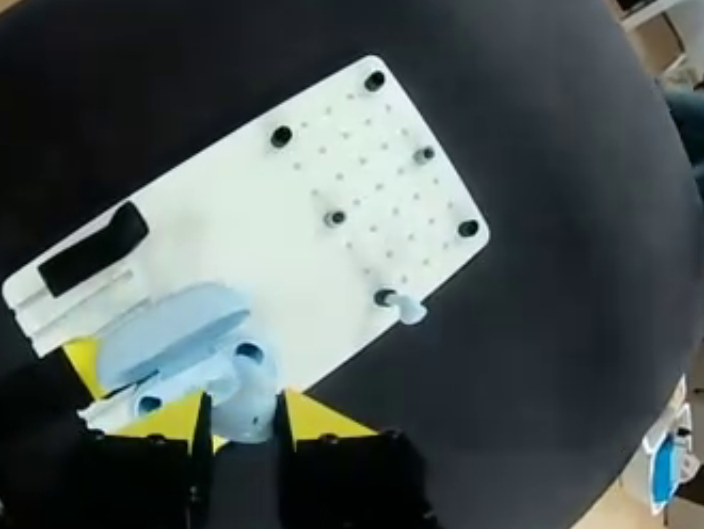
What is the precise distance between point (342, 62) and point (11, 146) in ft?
0.762

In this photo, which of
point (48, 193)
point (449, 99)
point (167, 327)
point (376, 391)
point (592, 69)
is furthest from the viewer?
point (592, 69)

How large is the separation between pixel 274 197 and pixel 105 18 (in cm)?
17.3

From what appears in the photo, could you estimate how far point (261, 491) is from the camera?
0.879 feet

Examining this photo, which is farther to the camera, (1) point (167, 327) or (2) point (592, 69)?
(2) point (592, 69)

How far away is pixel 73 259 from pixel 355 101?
0.204m

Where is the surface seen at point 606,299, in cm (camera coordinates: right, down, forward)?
(24.7, 3.7, 38.4)

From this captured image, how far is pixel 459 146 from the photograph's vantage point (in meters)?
0.326

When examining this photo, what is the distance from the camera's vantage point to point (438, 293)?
0.314 m

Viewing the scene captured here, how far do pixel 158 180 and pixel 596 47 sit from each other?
0.461 m

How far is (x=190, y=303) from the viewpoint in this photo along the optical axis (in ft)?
0.375

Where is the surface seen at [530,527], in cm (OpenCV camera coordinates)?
(18.2, 24.8, 35.4)

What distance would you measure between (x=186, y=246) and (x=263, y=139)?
0.082 metres

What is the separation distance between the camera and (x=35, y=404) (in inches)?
4.28

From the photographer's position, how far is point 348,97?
0.290 metres

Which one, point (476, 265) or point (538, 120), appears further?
point (538, 120)

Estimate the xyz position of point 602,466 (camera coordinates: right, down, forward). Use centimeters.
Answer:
(27.5, 21.1, 39.0)

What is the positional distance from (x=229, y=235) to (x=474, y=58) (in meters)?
0.246

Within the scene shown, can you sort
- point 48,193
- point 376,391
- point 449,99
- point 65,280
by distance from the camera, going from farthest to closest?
point 449,99, point 376,391, point 48,193, point 65,280

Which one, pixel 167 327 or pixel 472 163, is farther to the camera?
pixel 472 163

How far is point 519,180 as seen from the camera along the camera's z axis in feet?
1.134

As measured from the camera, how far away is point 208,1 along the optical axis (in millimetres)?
264

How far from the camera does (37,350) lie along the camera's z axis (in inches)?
8.54
